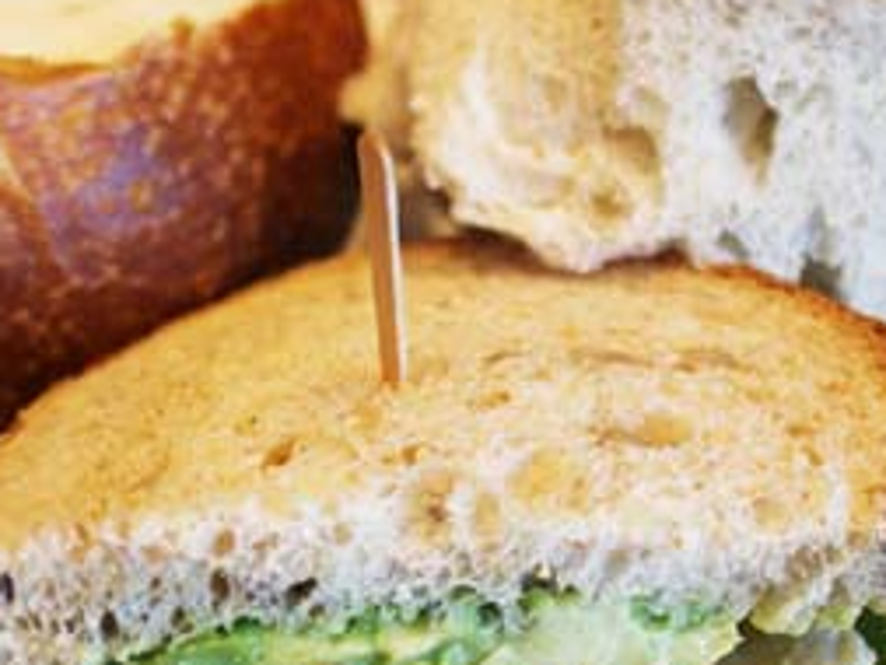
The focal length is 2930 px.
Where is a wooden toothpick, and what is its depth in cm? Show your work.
Position in the image: (383, 257)
Opposite edges: (372, 131), (397, 383)
Apparent span = √((397 − 372)² + (383 − 131)²) = 253 px
True span ≈ 2.9 cm
Depth = focal length × true span / apparent span = 2930 × 2.9 / 253 = 33.6 cm
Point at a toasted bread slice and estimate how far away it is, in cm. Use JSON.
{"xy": [439, 467], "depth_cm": 32.4}
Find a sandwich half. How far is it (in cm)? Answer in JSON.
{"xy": [428, 582], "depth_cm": 31.8}
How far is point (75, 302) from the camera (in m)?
0.372
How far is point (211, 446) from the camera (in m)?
0.332
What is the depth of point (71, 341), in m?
0.374
